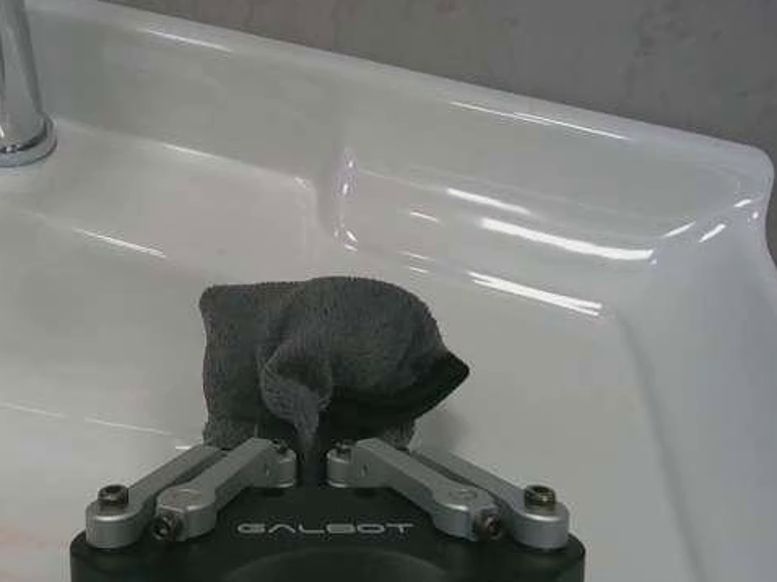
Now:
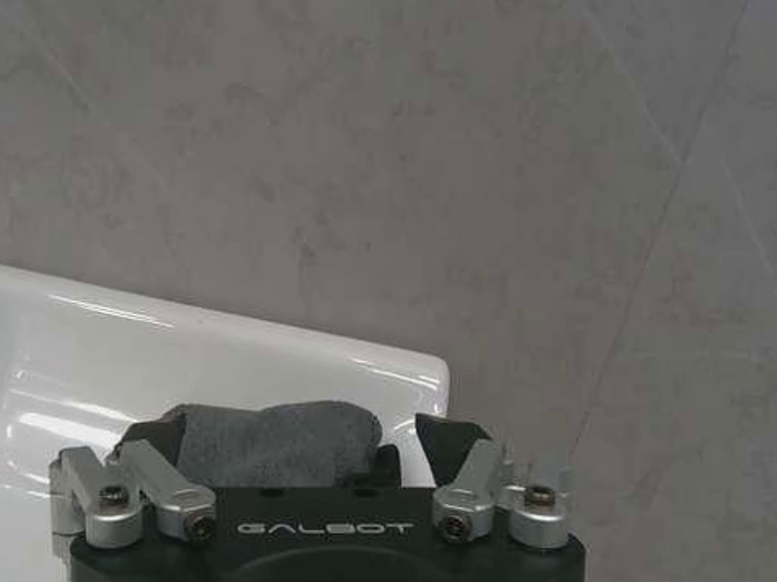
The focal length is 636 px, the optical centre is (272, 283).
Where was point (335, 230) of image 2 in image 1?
[688, 16]
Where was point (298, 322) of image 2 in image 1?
[614, 111]
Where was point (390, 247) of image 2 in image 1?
[744, 35]
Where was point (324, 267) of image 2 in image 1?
[661, 56]
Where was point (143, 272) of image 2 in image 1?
[465, 58]
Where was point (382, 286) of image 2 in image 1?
[718, 76]
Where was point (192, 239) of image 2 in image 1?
[527, 25]
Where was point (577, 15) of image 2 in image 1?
out of view
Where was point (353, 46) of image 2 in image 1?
out of view
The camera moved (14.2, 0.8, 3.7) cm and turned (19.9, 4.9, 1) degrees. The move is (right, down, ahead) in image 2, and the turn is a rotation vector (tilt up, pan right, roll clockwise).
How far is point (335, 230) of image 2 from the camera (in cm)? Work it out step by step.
Same point in image 1: (688, 16)
Lens distortion: small
Without the rotation = (688, 16) rotated by (-19.9, -4.9, -1) degrees = (584, 252)
Shift in x = 584 − 335 = 249 px
Pixels from centre = 584 − 272 = 312 px
Depth = (focal length × move right − pixels from centre × move ahead) / shift = (636 × 14.2 − 312 × 3.7) / 249 = (9031.2 − 1154.4) / 249 = 7876.8 / 249 = 31.6 cm
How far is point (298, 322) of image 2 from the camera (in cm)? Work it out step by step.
Same point in image 1: (614, 111)
Lens distortion: small
Without the rotation = (614, 111) rotated by (-19.9, -4.9, -1) degrees = (536, 333)
Shift in x = 536 − 298 = 238 px
Pixels from centre = 536 − 272 = 264 px
Depth = (focal length × move right − pixels from centre × move ahead) / shift = (636 × 14.2 − 264 × 3.7) / 238 = (9031.2 − 976.8) / 238 = 8054.4 / 238 = 33.8 cm
